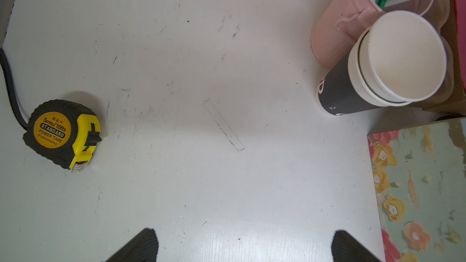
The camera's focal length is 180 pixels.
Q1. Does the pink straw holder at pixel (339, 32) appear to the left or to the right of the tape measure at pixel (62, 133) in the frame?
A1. Right

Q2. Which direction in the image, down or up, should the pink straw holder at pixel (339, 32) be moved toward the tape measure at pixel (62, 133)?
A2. Down

